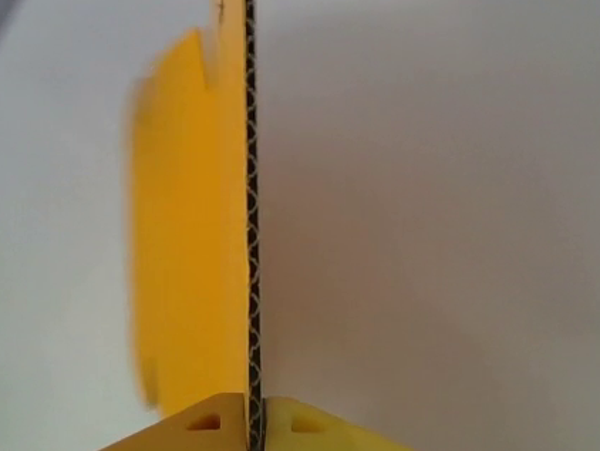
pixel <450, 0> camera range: 31.9 cm
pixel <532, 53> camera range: 28.6 cm
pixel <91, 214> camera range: 44.3 cm
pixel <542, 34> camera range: 28.6 cm
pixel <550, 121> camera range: 27.2 cm
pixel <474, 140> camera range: 28.9 cm
